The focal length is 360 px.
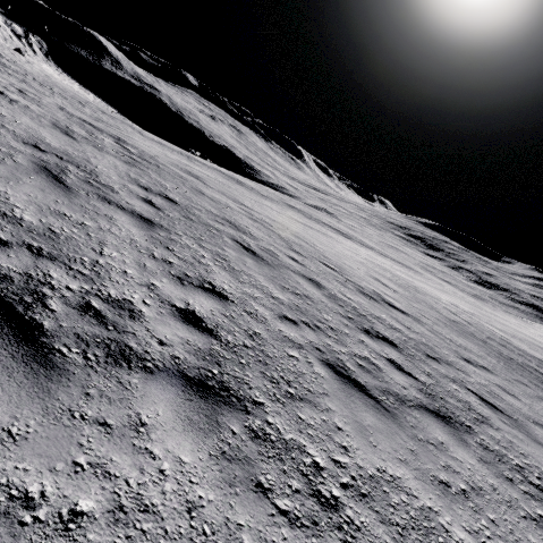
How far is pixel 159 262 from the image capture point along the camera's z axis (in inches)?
206

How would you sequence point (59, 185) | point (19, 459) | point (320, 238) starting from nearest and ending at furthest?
point (19, 459)
point (59, 185)
point (320, 238)

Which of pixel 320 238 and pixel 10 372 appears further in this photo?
pixel 320 238

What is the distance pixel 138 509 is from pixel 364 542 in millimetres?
1796

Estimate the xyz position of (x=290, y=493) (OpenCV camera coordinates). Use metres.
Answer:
(0.14, 1.75, 2.78)

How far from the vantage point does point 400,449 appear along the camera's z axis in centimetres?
422

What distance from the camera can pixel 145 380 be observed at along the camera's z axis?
2995mm

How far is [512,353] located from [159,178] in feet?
46.8

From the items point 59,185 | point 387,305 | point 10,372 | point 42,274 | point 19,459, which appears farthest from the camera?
point 387,305

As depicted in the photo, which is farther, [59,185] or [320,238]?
[320,238]

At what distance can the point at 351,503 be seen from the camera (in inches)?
120

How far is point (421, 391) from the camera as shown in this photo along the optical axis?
6149mm

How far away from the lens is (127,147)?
1221 cm

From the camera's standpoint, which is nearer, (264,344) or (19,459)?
(19,459)

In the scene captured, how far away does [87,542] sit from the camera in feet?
5.71

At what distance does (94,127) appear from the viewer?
1261 cm

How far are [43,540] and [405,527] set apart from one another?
287 centimetres

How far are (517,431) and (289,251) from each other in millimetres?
6375

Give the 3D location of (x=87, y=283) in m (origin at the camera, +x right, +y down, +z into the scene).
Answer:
(-2.01, 0.14, 3.78)

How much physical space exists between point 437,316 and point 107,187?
455 inches

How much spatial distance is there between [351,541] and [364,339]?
4.50 meters

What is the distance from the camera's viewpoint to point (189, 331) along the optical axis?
4042 millimetres

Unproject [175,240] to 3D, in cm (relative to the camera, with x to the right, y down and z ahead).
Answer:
(-174, -53, 636)
